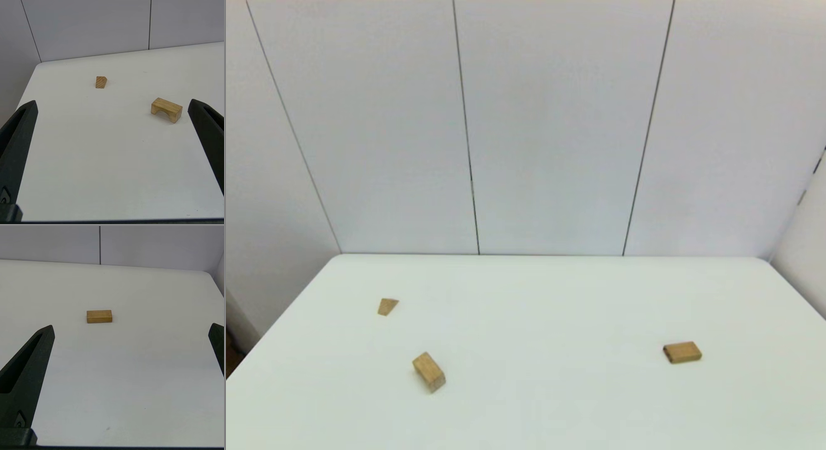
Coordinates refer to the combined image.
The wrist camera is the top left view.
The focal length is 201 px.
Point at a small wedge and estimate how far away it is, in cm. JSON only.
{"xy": [100, 81], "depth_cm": 57.3}
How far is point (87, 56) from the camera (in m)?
0.741
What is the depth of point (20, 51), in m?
0.718
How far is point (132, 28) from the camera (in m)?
0.681
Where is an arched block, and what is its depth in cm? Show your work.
Location: (166, 109)
Endpoints: (151, 103), (180, 116)
Span in pixels = sqrt((180 - 151)^2 + (116 - 103)^2) = 32 px
True span ≈ 6.8 cm
Distance from the camera = focal length * true span / span in pixels = 201 * 6.8 / 32 = 42.7 cm
